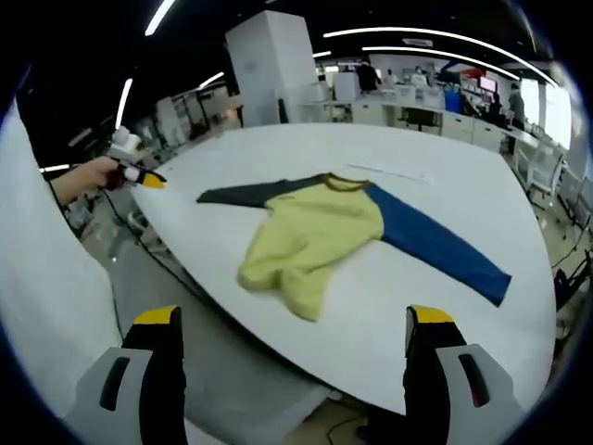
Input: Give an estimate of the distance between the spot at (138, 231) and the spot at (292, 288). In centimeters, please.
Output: 173.6
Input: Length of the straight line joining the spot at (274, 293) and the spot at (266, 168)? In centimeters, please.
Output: 55.1
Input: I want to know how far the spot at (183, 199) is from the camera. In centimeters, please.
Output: 71.4
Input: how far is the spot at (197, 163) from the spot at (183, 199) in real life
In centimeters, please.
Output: 50.5
